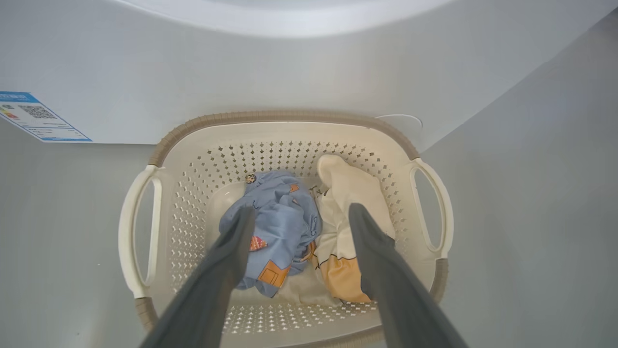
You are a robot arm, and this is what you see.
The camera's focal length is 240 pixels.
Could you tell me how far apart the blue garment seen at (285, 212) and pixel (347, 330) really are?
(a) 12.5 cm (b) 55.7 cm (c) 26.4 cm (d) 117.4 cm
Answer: (a)
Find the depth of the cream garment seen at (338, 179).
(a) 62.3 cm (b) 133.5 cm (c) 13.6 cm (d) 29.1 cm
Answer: (d)
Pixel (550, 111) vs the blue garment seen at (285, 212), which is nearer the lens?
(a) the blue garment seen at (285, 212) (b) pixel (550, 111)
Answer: (a)
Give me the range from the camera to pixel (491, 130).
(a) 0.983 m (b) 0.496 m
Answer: (b)
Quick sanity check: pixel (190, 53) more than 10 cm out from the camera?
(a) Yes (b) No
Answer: (a)
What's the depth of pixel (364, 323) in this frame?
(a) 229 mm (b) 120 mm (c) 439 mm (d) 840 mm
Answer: (a)
